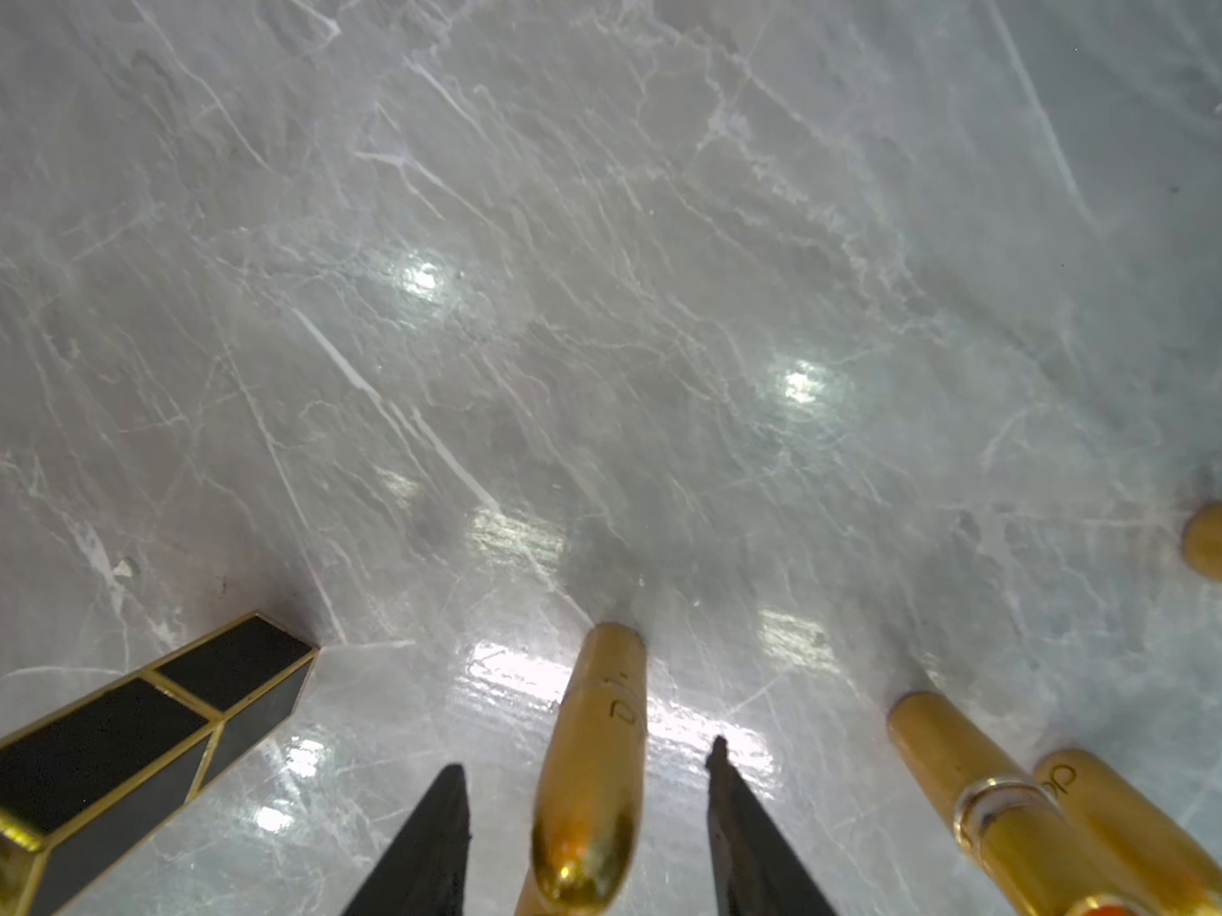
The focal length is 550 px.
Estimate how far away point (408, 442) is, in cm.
15.0
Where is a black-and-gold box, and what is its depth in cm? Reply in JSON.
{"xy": [41, 807], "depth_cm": 9.2}
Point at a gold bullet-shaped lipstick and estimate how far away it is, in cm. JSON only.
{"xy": [592, 773], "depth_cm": 9.1}
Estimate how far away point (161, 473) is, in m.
0.160
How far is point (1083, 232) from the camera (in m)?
0.125
